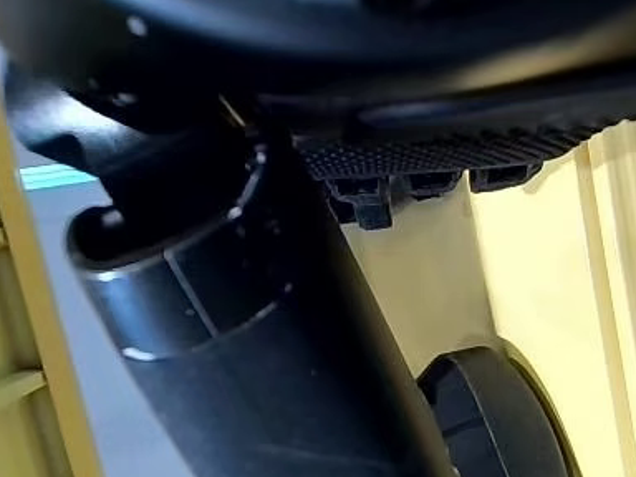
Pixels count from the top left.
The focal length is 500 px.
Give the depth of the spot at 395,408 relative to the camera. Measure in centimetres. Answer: It's 6.1 centimetres away.
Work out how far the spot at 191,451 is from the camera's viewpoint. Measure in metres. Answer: The spot at 191,451 sits about 0.060 metres away.
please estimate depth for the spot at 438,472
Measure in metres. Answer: Maybe 0.065 metres.
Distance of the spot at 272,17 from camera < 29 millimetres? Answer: no
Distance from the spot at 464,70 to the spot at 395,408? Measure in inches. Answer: Estimated: 1.6 inches.
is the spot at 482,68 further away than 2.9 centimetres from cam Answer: yes
